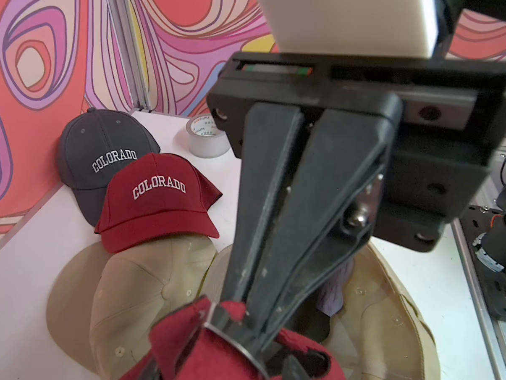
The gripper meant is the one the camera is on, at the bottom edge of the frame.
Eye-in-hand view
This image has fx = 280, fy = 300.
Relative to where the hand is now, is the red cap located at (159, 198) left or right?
left
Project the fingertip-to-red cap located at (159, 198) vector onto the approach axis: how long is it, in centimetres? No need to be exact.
31
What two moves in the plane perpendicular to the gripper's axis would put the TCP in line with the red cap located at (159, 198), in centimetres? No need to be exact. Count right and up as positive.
-9, -8
